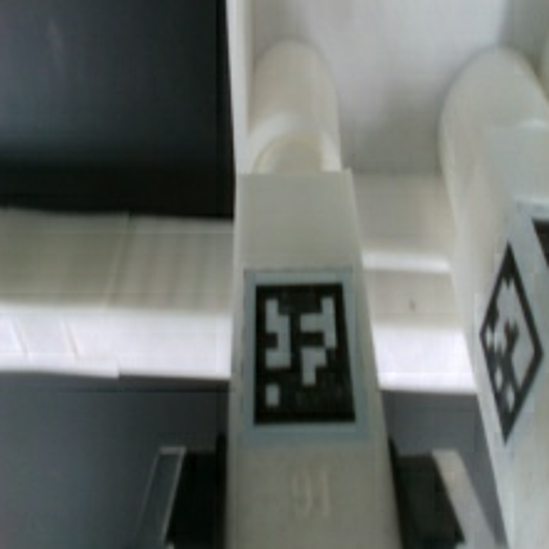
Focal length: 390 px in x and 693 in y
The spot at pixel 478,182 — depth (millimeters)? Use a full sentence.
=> The distance from the camera to the spot at pixel 478,182 is 110 mm.
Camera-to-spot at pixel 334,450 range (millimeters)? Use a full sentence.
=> Judging by eye, the spot at pixel 334,450 is 70 mm from the camera.
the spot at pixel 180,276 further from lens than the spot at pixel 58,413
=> Nope.
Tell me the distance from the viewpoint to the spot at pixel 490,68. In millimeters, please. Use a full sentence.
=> In camera coordinates, the spot at pixel 490,68 has a depth of 121 mm.
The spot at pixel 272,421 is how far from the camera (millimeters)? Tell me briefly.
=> The depth at the spot at pixel 272,421 is 72 mm.
